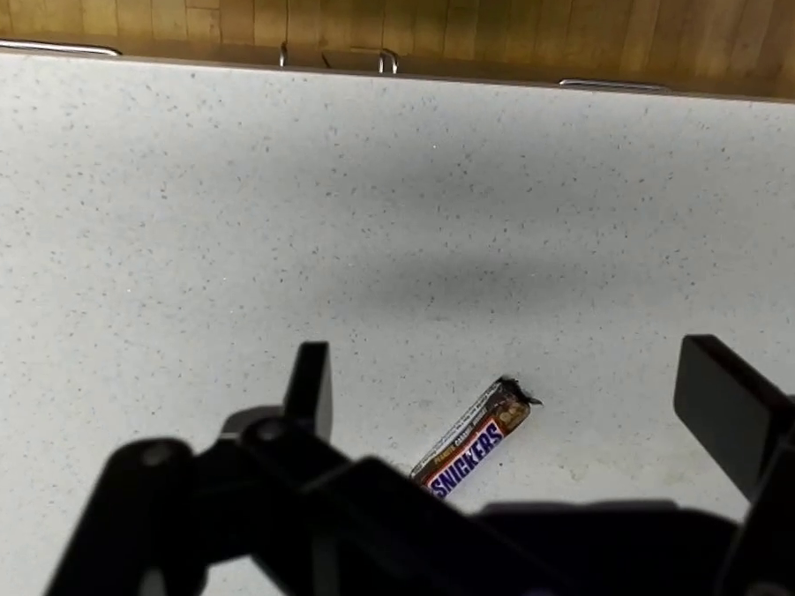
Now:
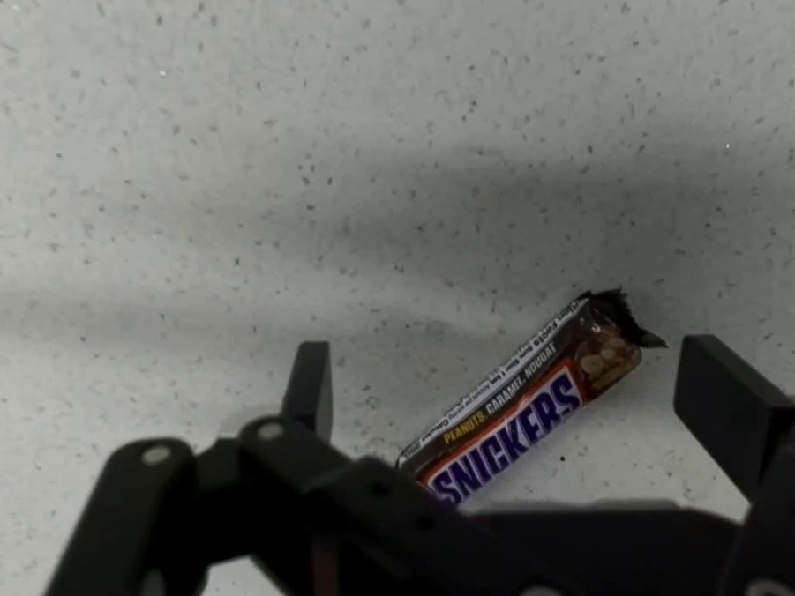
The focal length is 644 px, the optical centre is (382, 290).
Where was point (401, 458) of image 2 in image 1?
[412, 473]
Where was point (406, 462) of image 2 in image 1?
[415, 475]
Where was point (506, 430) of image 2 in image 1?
[465, 454]
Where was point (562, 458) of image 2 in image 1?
[500, 464]
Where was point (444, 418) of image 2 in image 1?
[433, 449]
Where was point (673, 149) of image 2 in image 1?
[533, 307]
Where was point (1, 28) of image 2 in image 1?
[208, 292]
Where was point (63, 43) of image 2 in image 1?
[236, 295]
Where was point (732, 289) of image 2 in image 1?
[576, 368]
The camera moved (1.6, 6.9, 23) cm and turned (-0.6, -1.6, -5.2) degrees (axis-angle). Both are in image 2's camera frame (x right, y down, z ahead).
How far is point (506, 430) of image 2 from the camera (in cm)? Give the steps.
Same point in image 1: (465, 454)
Lens distortion: small
Corrected for the turn = (465, 454) rotated by (0.6, 1.6, 5.2) degrees = (468, 455)
Disparity in x = 468 - 506 = -38 px
Pixels from centre = 468 - 382 = 86 px
Depth = (focal length × move right - pixels from centre × move ahead) / disparity = (644 × 1.6 - 86 × 23) / (-38) = (1030.4 - 1978) / (-38) = -947.6 / (-38) = 24.9 cm
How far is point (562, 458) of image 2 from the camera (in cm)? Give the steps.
Same point in image 1: (500, 464)
Lens distortion: small
Corrected for the turn = (500, 464) rotated by (0.6, 1.6, 5.2) degrees = (502, 468)
Disparity in x = 502 - 562 = -60 px
Pixels from centre = 502 - 382 = 120 px
Depth = (focal length × move right - pixels from centre × move ahead) / disparity = (644 × 1.6 - 120 × 23) / (-60) = (1030.4 - 2760) / (-60) = -1729.6 / (-60) = 28.8 cm
